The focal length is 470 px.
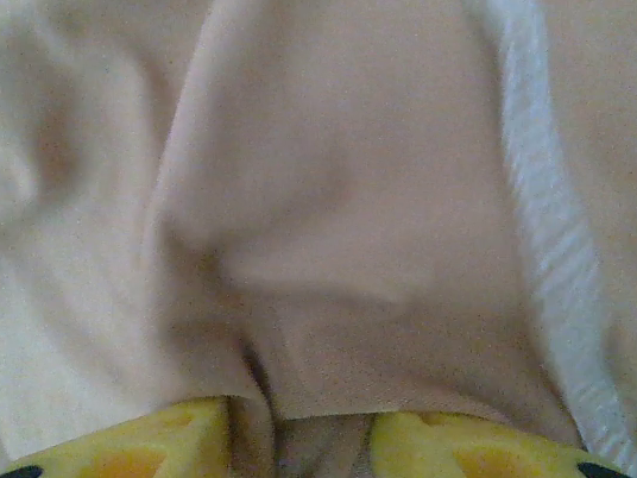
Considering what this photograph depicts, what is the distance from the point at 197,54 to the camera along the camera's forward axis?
80 mm

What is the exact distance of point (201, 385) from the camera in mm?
87

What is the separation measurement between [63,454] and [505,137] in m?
0.082

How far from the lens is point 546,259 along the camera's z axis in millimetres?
74

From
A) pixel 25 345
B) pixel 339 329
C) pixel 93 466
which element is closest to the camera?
pixel 93 466

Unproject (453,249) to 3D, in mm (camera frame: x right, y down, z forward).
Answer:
(22, 2, 76)

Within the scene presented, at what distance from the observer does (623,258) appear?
2.80 inches

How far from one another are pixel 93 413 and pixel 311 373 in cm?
5.4

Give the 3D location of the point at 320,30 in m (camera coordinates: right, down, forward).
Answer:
(0.000, -0.034, 0.076)

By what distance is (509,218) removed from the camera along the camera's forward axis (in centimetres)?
7.5

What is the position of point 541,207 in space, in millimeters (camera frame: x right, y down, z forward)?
(35, -5, 73)

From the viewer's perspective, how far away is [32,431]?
0.365 feet

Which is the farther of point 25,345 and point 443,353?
point 25,345

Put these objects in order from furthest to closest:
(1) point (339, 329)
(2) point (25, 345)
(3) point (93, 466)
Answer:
(2) point (25, 345), (1) point (339, 329), (3) point (93, 466)

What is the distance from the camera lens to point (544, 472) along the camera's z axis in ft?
0.205

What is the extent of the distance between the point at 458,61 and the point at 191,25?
0.047 metres

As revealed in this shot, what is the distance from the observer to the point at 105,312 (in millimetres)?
98

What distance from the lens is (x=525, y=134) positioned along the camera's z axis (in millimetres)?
72

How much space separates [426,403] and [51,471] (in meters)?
0.059

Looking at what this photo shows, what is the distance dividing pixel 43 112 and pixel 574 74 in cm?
9.6
